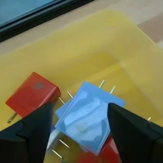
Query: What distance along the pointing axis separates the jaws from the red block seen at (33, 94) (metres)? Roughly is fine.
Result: Something like 0.07 m.
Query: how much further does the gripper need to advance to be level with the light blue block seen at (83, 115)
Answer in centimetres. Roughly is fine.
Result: Estimated 2 cm.
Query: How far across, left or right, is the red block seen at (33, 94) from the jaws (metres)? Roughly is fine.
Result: About 0.05 m to the left, I think.
